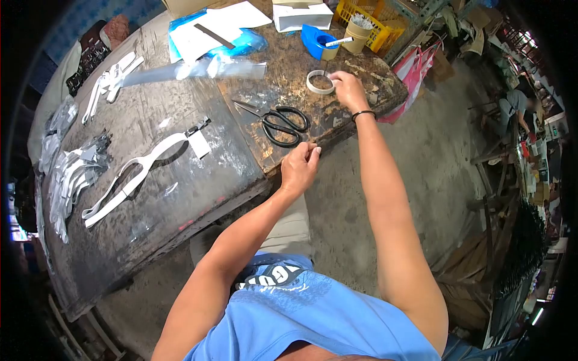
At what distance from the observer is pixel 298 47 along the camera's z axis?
50.7cm

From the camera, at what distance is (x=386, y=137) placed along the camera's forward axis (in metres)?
1.383

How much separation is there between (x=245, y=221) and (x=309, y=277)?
0.524 feet

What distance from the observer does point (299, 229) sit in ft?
1.803

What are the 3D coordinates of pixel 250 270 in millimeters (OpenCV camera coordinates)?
(-85, 181, 348)

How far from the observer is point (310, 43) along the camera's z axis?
1.522ft

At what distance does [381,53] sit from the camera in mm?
648

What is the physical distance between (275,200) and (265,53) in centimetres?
48.6

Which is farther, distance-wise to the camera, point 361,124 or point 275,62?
point 275,62

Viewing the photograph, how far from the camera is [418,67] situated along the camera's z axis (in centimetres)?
49.3

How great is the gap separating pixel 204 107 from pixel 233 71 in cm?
14.9

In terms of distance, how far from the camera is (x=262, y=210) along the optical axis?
13.91 inches

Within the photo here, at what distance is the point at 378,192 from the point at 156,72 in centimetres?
80.7

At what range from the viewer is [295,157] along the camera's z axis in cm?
37.9

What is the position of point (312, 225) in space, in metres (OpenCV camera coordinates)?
(0.142, 0.275, 1.207)

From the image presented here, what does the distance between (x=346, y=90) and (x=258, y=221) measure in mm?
338

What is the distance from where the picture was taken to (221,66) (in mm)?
478

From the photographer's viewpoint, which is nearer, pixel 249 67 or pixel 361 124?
pixel 361 124

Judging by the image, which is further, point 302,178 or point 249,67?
point 249,67

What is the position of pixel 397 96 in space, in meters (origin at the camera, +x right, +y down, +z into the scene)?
(0.373, -0.306, 0.517)

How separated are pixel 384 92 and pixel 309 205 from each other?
861 millimetres
